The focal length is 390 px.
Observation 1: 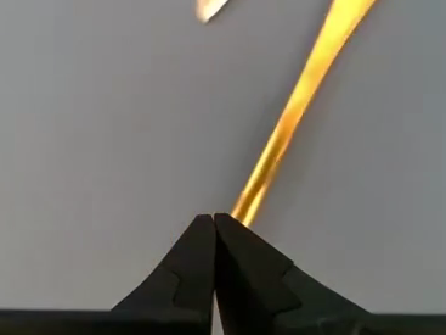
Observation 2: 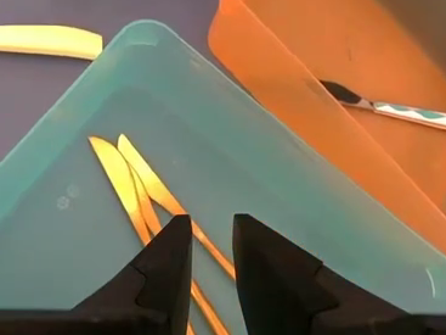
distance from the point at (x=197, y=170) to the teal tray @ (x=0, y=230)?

12.8 centimetres

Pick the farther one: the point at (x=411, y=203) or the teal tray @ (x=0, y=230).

The point at (x=411, y=203)

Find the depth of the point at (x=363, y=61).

35.1 centimetres

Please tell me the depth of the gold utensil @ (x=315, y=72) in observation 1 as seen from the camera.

12.0 centimetres

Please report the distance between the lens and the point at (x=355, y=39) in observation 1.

11.8 centimetres

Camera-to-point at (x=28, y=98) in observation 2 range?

23.5 centimetres

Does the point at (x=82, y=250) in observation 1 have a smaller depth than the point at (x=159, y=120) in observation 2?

Yep

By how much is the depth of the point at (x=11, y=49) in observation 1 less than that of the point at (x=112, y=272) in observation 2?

10.5 centimetres

